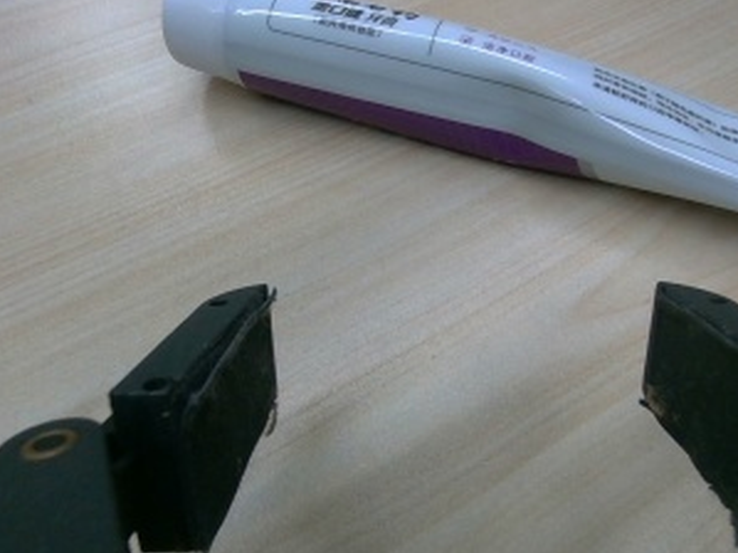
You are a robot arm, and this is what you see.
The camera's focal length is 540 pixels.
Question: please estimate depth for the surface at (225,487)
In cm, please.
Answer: 7.5 cm, roughly.

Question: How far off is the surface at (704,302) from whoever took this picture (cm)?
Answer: Depth: 8.2 cm.

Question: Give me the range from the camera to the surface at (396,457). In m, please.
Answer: The surface at (396,457) sits about 0.119 m away.

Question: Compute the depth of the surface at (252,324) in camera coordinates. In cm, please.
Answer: Estimated at 8.5 cm.

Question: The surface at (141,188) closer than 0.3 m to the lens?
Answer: Yes

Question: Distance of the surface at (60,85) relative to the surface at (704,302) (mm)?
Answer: My estimate is 190 mm.

